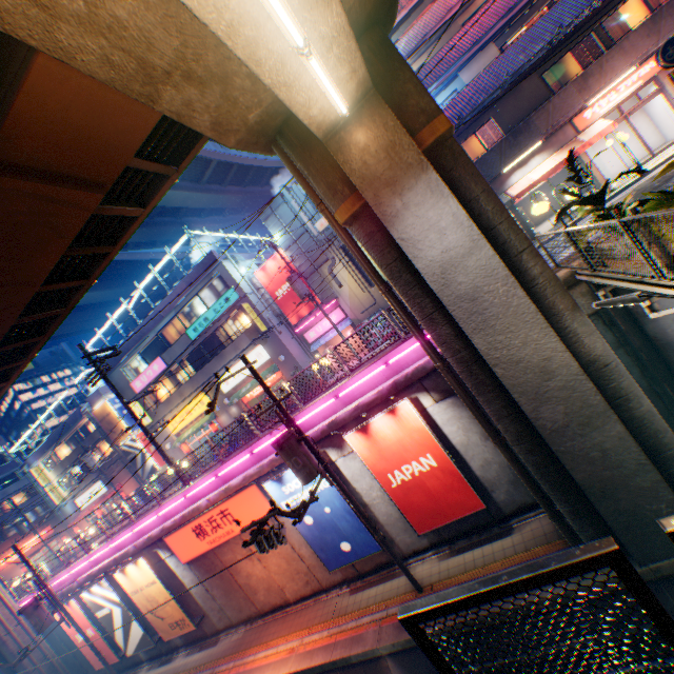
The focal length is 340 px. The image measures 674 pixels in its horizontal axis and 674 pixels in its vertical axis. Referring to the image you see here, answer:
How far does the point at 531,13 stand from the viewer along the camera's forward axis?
59.6ft

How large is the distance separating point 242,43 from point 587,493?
429 inches

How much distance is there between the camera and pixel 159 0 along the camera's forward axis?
3893 millimetres

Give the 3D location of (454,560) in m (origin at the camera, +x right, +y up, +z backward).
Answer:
(4.04, -7.70, -11.60)

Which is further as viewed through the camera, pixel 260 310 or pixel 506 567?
pixel 260 310

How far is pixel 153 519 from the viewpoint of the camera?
17.0m

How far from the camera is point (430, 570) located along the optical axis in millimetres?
11930

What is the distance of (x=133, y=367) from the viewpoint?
29953 mm

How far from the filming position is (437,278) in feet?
25.5

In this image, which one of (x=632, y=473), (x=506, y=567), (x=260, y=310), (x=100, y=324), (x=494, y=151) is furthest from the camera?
(x=100, y=324)

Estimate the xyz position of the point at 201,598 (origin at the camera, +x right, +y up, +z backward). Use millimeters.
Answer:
(-6764, -13080, -16844)

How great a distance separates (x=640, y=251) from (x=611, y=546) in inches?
224

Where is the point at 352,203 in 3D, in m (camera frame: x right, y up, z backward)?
(0.37, 3.25, -8.22)

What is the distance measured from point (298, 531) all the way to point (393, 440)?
652cm

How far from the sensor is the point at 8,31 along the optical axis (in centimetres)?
330

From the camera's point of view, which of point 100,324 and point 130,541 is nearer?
point 130,541

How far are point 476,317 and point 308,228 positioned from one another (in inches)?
726

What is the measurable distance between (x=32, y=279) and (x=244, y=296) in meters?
17.0

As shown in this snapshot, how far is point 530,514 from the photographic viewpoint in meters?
11.1

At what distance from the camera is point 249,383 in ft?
85.9

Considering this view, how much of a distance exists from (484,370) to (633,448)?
3.44 meters

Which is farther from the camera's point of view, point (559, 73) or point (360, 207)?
point (559, 73)

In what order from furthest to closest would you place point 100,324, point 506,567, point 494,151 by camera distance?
point 100,324 > point 494,151 > point 506,567
